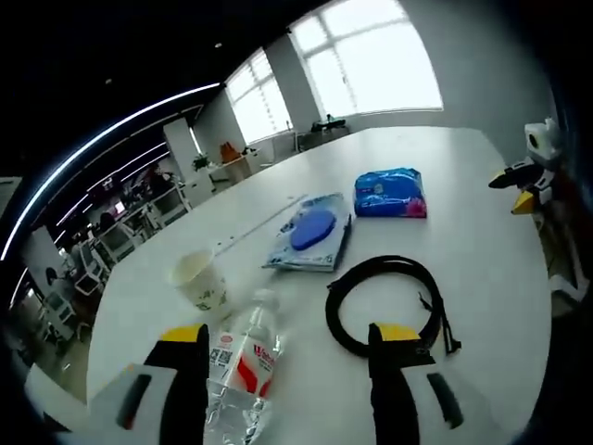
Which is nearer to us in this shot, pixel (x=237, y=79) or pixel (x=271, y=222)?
pixel (x=271, y=222)
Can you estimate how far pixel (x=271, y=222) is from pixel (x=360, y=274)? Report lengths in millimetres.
297
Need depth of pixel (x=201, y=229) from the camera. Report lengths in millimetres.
639
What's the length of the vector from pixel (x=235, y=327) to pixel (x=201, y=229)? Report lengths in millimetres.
558
